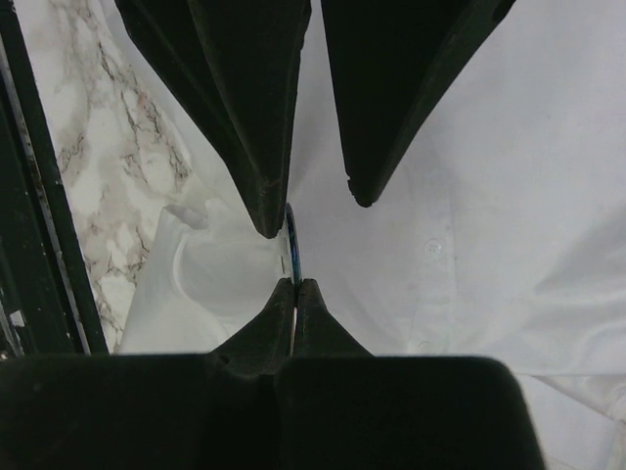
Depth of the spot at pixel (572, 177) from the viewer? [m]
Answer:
Depth: 0.268 m.
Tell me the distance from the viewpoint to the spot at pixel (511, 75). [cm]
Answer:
Somewhere near 26.1 cm.
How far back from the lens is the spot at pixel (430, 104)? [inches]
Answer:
Depth: 4.3 in.
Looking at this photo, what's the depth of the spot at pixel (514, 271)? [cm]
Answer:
I'd estimate 28.0 cm.
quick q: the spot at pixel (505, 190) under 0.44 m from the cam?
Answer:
Yep
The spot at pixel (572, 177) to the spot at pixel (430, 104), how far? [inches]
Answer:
It's about 8.6 in.
